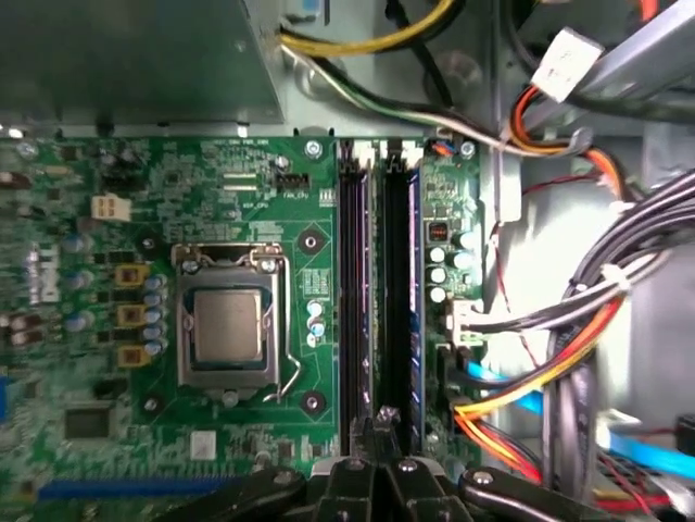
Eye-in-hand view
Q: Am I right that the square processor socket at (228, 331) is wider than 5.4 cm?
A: No.
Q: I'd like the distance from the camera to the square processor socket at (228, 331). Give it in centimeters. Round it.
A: About 20 cm.
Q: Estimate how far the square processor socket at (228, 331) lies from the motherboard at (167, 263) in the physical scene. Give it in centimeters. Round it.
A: About 4 cm.
